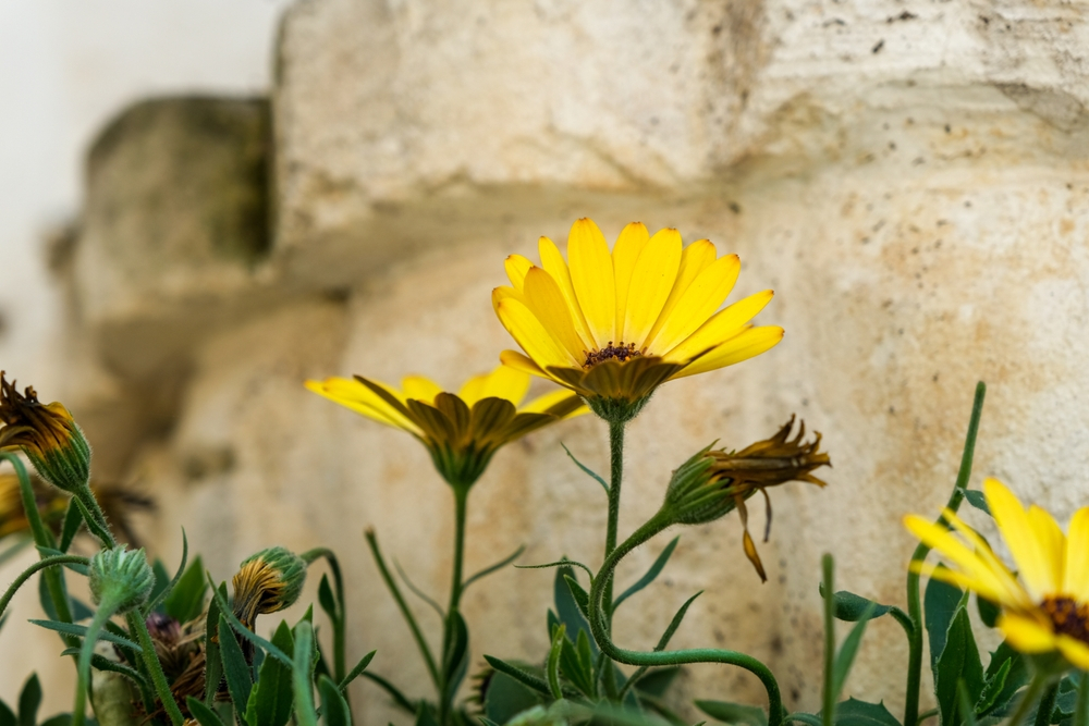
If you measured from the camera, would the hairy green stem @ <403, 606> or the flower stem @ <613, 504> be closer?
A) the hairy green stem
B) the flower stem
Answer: B) the flower stem
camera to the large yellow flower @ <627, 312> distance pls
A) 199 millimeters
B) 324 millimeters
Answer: B) 324 millimeters
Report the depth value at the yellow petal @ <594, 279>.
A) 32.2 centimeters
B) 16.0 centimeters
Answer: A) 32.2 centimeters
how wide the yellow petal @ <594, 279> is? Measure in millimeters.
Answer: 9 millimeters
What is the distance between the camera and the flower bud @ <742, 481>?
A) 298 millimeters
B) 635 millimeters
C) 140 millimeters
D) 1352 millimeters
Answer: A) 298 millimeters
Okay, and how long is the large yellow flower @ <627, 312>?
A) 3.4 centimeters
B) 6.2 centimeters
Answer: B) 6.2 centimeters
